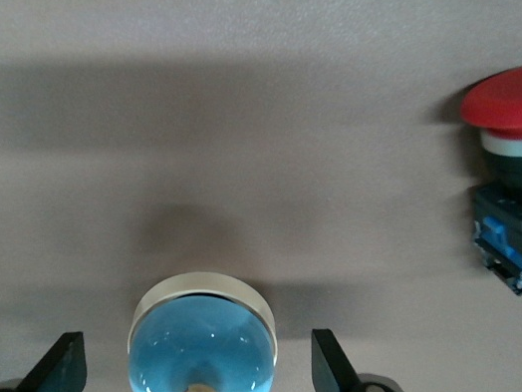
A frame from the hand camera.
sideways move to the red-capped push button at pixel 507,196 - 11 cm right
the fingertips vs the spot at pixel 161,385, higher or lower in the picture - higher
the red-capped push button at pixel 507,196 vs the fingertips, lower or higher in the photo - higher
